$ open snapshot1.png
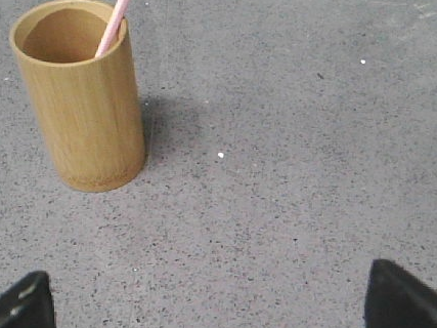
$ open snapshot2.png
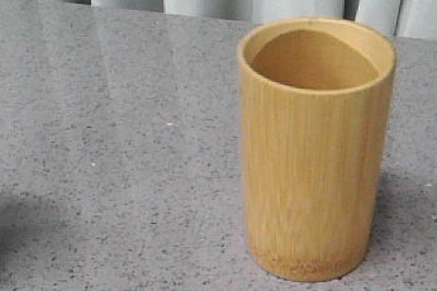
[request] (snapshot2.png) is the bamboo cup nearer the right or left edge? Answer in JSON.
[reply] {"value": "right"}
